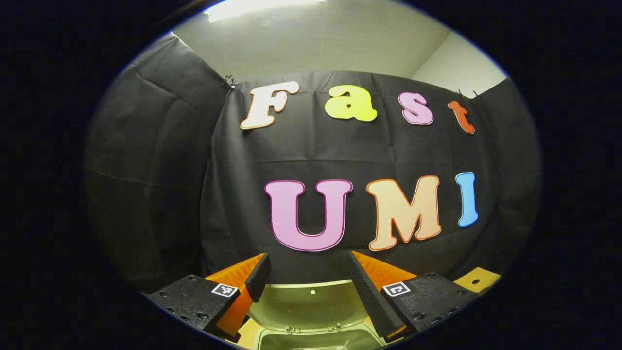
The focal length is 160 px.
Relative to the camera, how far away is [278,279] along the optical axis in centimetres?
45.9

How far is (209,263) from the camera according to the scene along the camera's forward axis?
1.564ft

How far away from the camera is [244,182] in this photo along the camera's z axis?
1.719 ft

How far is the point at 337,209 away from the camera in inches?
18.35

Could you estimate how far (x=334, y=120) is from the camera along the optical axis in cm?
54.0

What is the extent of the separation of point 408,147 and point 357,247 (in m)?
0.449

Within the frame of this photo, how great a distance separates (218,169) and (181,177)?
16.8cm

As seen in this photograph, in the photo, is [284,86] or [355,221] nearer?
[355,221]

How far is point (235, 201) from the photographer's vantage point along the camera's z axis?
20.45 inches

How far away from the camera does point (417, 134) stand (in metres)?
0.493

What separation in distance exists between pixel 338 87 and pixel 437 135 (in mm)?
499

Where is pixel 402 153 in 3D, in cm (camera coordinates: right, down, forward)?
(33.5, -9.5, 48.9)

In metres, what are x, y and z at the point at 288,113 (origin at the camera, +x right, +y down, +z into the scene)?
(-0.088, -0.284, 0.564)

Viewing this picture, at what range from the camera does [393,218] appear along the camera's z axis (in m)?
0.443

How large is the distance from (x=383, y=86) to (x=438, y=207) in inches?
25.47

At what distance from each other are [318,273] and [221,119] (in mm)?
847

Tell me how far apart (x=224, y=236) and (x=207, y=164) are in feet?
1.146

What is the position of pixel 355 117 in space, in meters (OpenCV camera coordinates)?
(0.171, -0.256, 0.536)

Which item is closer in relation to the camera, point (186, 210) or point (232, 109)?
point (186, 210)
